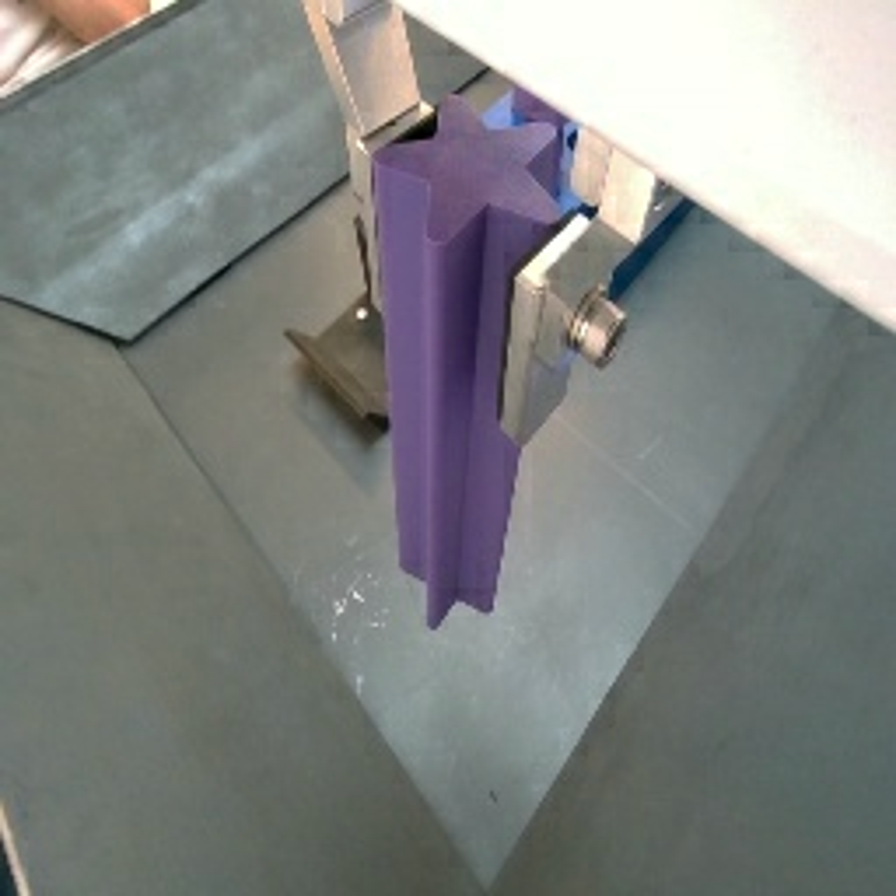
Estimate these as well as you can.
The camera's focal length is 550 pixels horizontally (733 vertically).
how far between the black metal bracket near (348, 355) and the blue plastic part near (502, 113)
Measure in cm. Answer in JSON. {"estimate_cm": 29.3}
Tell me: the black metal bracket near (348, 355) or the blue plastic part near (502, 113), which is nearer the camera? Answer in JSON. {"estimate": "black metal bracket"}
